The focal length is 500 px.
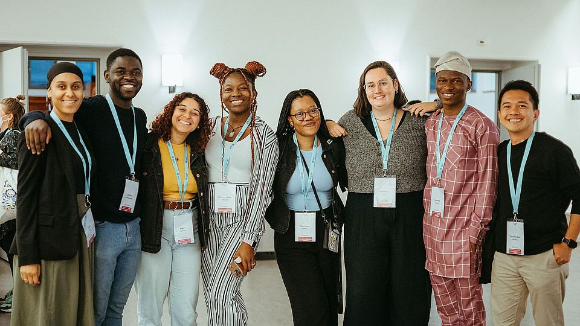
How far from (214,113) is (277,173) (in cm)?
328

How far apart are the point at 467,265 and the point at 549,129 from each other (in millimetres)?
4940

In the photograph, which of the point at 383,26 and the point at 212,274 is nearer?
the point at 212,274

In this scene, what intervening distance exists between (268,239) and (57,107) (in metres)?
3.95

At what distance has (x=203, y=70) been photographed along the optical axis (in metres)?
6.00

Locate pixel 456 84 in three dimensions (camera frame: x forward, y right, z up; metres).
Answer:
(2.90, 0.96, 0.45)

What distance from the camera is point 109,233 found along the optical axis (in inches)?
101

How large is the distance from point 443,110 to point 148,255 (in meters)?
1.89

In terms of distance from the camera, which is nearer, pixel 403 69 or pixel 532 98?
pixel 532 98

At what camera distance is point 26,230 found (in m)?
2.30

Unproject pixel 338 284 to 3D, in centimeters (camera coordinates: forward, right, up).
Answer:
(308, 30, -75)

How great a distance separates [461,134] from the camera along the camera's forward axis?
283 centimetres

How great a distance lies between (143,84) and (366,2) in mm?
2931

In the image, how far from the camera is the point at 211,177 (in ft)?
9.45

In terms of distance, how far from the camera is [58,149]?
2.37 meters

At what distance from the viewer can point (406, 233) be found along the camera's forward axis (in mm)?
2877

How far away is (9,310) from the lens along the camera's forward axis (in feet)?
13.3

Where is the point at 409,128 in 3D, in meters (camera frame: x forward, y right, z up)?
(2.98, 0.71, 0.21)

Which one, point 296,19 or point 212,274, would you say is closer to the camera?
point 212,274

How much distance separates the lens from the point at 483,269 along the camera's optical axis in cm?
290

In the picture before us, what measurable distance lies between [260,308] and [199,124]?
2.07m
